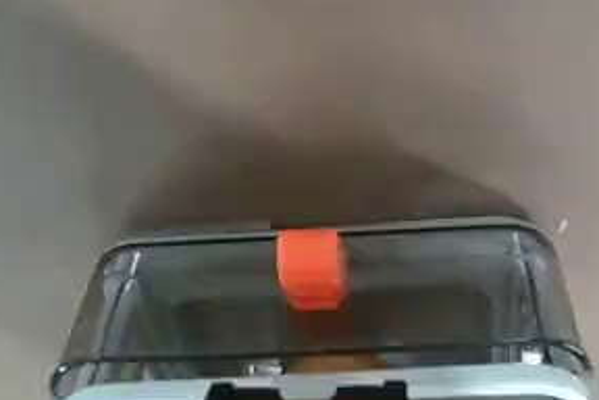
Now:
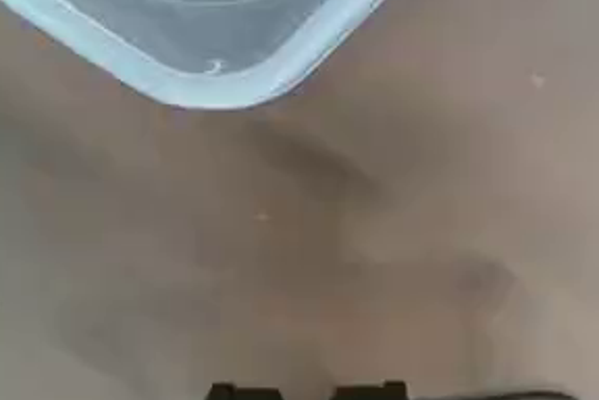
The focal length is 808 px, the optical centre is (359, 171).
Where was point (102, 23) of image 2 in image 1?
out of view
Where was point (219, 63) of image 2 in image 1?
out of view
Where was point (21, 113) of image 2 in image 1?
out of view
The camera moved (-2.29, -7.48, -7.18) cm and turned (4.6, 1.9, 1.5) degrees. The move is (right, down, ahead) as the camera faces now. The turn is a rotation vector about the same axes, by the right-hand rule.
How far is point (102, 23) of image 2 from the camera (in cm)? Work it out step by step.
Same point in image 1: out of view, so can't triangulate
Estimated depth ≈ 18.7 cm
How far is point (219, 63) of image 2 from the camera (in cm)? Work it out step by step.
Same point in image 1: out of view, so can't triangulate
Estimated depth ≈ 19.4 cm
